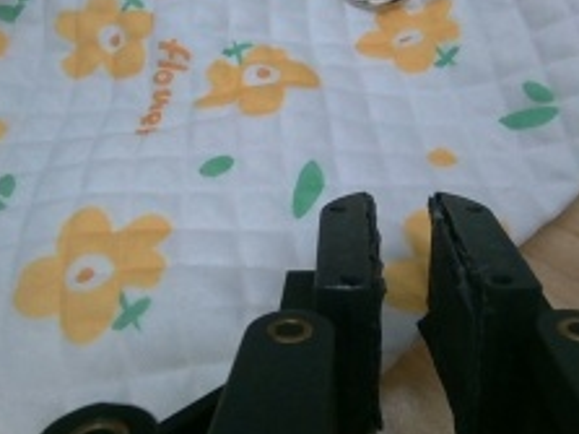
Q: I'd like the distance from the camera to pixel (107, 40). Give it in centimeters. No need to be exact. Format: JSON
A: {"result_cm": 16}
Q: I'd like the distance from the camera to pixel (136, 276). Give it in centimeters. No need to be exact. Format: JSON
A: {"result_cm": 11}
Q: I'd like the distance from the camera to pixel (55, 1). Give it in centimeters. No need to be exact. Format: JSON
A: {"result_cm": 17}
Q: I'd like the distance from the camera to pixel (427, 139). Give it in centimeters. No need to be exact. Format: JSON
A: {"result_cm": 13}
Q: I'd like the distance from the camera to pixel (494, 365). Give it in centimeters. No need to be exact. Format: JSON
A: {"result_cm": 7}
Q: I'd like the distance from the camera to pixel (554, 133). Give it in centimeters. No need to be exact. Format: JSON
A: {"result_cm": 13}
